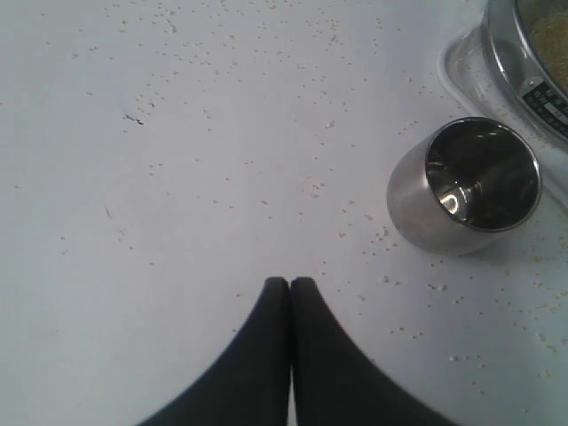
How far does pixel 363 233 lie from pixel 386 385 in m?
0.235

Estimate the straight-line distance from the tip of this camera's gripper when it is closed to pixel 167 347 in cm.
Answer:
17.6

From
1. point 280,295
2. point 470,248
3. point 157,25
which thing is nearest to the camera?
point 280,295

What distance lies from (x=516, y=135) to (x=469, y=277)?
10.4 cm

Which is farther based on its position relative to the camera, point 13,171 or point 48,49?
point 48,49

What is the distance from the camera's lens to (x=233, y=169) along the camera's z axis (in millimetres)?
307

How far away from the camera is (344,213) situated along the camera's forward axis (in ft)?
0.999

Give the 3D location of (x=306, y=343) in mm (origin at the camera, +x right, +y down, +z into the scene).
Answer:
(4, 29, 83)

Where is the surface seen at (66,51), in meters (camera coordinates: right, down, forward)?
(-0.159, -0.103, 0.323)

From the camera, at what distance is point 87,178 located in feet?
0.970

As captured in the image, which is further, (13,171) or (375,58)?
(375,58)

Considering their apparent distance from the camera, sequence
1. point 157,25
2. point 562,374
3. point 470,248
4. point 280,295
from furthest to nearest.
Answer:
1. point 157,25
2. point 562,374
3. point 470,248
4. point 280,295

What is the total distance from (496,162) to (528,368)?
0.136m

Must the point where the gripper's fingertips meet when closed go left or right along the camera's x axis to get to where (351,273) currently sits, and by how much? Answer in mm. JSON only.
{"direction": "right", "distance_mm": 44}

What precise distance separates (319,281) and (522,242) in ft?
0.479

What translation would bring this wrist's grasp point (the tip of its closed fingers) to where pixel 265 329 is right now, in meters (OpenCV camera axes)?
(-0.005, -0.005, -0.032)

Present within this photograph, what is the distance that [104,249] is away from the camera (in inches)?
11.12

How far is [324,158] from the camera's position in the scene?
0.315 meters

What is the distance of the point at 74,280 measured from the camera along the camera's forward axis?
275mm

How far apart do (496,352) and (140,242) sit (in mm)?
241

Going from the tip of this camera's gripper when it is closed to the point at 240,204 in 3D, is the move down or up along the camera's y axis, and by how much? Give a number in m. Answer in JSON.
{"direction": "up", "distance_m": 0.024}

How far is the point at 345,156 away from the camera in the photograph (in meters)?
0.317

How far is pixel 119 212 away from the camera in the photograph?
291mm

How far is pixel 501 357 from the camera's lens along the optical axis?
284mm

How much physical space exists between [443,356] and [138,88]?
0.909 ft

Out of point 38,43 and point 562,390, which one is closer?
point 562,390

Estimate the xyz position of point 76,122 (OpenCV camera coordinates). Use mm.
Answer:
(-144, -49, 307)
